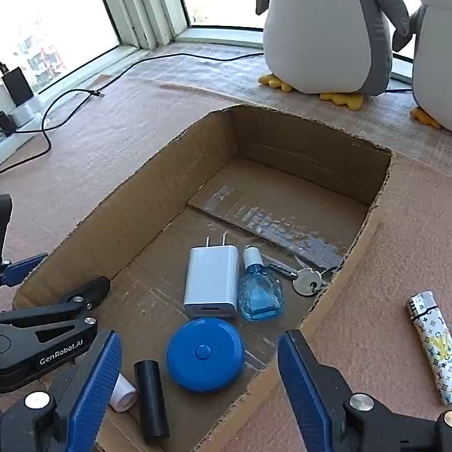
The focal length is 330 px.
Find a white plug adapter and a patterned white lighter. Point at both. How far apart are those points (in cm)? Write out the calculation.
White plug adapter: pixel (213, 265), depth ≈ 23.0 cm
Patterned white lighter: pixel (436, 338), depth ≈ 17.3 cm
Gap in the image plane ≈ 15.2 cm
Depth gap = 23.0 - 17.3 = 5.7 cm
Total distance = √(gap in the image plane² + depth gap²) = √(15.2² + 5.7²) = 16.2 cm
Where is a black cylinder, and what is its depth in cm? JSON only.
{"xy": [147, 373], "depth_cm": 19.8}
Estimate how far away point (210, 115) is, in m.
0.286
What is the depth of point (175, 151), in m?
0.274
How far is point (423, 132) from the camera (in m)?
0.303
